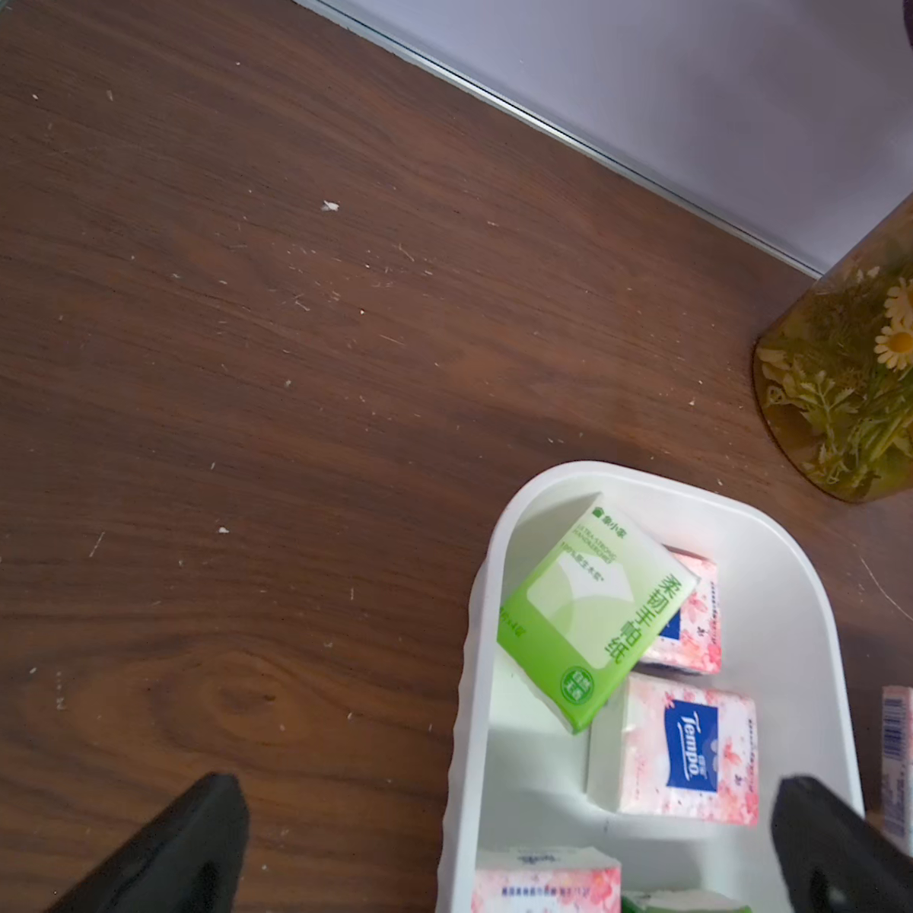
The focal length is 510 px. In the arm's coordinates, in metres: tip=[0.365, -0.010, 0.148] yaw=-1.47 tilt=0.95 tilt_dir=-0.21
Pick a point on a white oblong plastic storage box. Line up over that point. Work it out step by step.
White oblong plastic storage box: pixel (516, 771)
Going straight down, the gripper lands at: (393, 764)
Gap right in the image ≈ 0.053 m
Gap up in the image ≈ -0.003 m
Image right, in the arm's axes = (cos(yaw), sin(yaw)) = (cos(-1.47), sin(-1.47)) = (0.101, -0.995)
Image up, in the arm's axes = (-sin(yaw), cos(yaw)) = (0.995, 0.101)
Move = gap right × image right + gap up × image up = 0.053 × (0.101, -0.995) + (-0.003) × (0.995, 0.101) = (0.002, -0.053) m
Target = tip + move = (0.365, -0.010) + (0.002, -0.053) = (0.367, -0.063) m
Distance to move = √(0.002² + (-0.053)²) = 0.053 m
Lined up before moving (within 0.02 m)? 0.053 ≥ 0.02, so no
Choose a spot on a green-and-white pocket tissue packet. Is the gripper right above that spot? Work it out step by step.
Green-and-white pocket tissue packet: pixel (608, 587)
Going straight down, the gripper lands at: (393, 764)
Gap right in the image ≈ 0.067 m
Gap up in the image ≈ 0.059 m
Image right, in the arm's axes = (cos(yaw), sin(yaw)) = (cos(-1.47), sin(-1.47)) = (0.101, -0.995)
Image up, in the arm's axes = (-sin(yaw), cos(yaw)) = (0.995, 0.101)
Move = gap right × image right + gap up × image up = 0.067 × (0.101, -0.995) + 0.059 × (0.995, 0.101) = (0.065, -0.061) m
Target = tip + move = (0.365, -0.010) + (0.065, -0.061) = (0.430, -0.071) m
Distance to move = √(0.065² + (-0.061)²) = 0.089 m
Lined up (within 0.02 m)? 0.089 ≥ 0.02, so no
